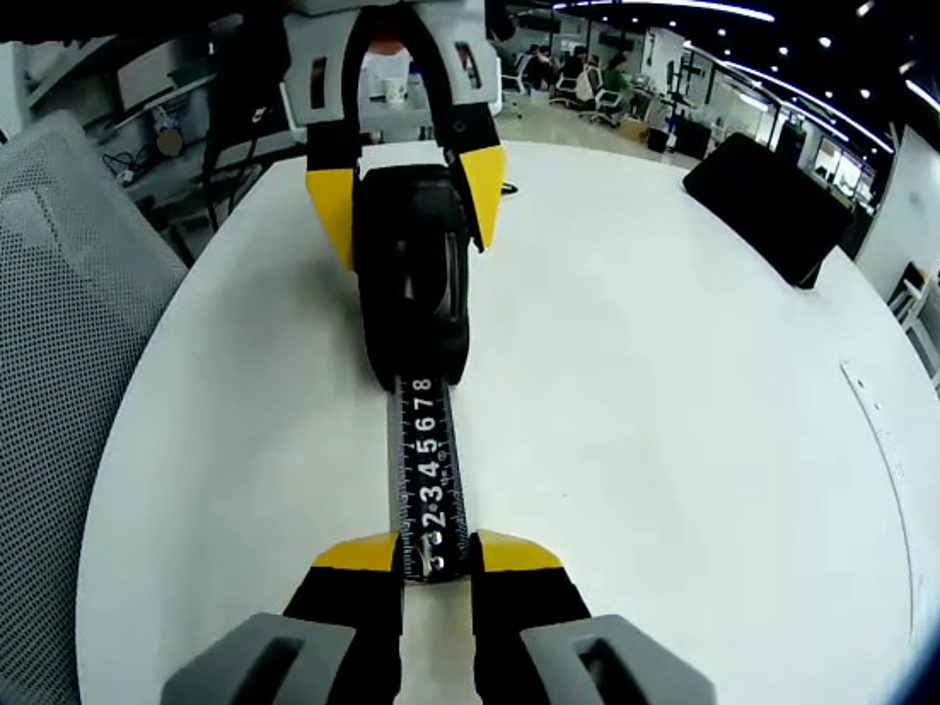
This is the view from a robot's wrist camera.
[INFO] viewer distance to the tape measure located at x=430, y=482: 12.4 cm.
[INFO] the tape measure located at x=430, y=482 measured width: 2.2 cm.
